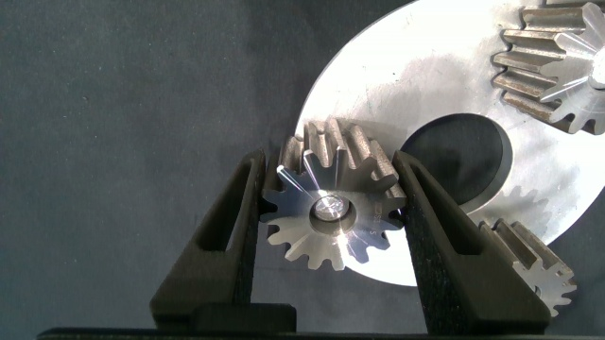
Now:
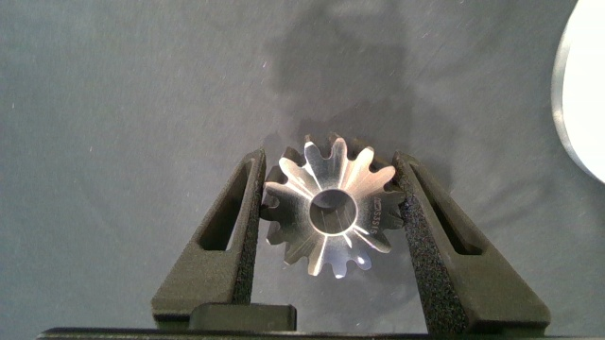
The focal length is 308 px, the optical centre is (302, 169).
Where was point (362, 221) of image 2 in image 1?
moved
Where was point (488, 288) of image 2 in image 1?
on the gripper
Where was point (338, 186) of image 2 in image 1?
moved
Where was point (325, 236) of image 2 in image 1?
moved
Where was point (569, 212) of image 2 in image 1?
[393, 297]
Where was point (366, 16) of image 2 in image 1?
[137, 211]
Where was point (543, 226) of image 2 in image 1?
[376, 311]
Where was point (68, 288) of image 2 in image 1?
out of view
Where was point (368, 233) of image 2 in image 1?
moved
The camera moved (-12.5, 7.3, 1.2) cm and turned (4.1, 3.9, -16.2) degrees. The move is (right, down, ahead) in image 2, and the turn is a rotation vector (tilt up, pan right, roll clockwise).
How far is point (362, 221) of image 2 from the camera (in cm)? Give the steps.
Same point in image 1: it moved, so can't triangulate
Estimated depth ~ 10.6 cm
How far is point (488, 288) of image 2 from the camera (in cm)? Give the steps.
Same point in image 1: it moves with the camera, so can't triangulate
Estimated depth ~ 6.8 cm
